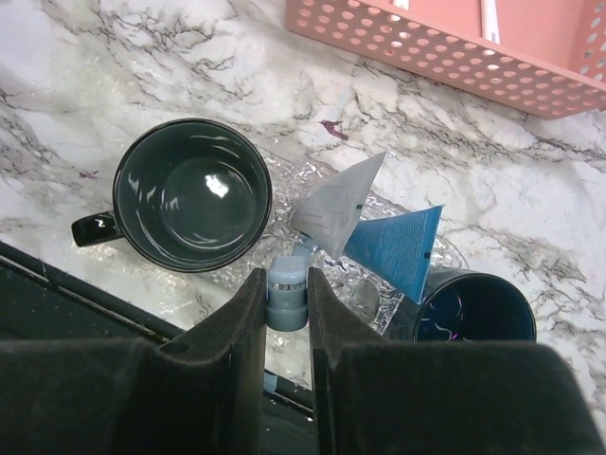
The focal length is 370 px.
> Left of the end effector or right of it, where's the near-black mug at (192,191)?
Easy: left.
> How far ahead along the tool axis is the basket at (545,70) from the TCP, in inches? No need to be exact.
Roughly 7 inches.
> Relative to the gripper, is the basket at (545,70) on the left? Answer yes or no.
No.
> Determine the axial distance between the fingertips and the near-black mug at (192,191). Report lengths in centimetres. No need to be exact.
About 13 centimetres.
